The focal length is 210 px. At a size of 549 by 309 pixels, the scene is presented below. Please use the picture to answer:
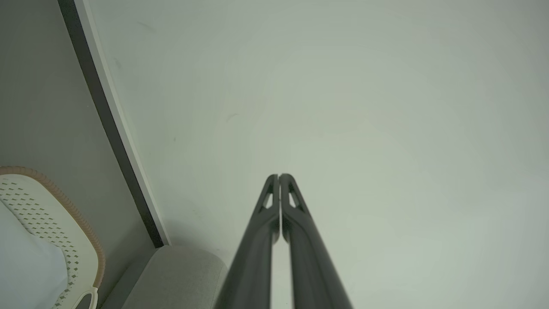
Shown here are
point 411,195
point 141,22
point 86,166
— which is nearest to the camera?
point 141,22

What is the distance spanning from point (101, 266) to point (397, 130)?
778 mm

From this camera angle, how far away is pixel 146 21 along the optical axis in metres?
0.46

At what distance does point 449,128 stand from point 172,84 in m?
0.75

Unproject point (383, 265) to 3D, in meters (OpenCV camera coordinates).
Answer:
(0.453, 0.428, 0.857)

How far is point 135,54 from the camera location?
1.634 feet

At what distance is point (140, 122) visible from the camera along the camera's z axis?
587 mm

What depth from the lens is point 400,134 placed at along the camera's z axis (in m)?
0.58

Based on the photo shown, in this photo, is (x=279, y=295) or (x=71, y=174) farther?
(x=279, y=295)

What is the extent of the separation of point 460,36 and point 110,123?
91.7cm

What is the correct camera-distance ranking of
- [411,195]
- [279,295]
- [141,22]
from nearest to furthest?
[141,22] < [411,195] < [279,295]

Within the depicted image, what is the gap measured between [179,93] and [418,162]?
70.4 centimetres

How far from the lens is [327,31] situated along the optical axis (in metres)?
0.46

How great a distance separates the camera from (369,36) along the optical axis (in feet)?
1.53

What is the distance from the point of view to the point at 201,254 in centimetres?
69.4

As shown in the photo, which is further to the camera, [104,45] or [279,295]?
[279,295]

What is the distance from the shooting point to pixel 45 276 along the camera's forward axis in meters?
0.37

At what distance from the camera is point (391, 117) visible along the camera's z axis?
55.5 centimetres

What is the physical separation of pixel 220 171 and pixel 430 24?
651 mm

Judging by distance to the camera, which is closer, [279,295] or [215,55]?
[215,55]

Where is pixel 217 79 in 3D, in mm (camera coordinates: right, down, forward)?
(-143, -211, 522)

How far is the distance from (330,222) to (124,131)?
71.9 cm

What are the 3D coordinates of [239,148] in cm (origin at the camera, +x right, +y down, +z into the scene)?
(-10.5, -4.3, 61.8)
